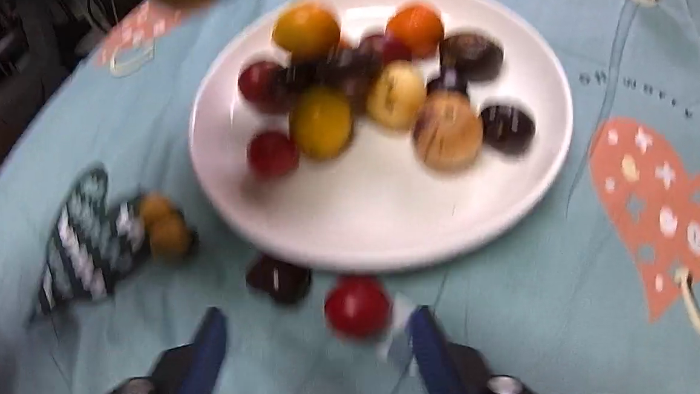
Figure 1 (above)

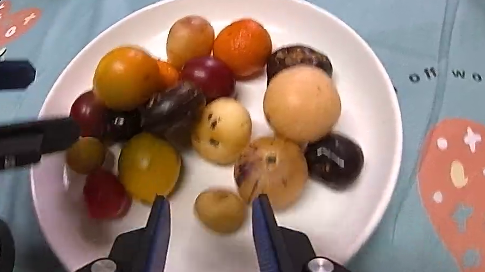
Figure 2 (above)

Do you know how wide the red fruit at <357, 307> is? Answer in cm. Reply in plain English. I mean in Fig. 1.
The red fruit at <357, 307> has a width of 3.3 cm.
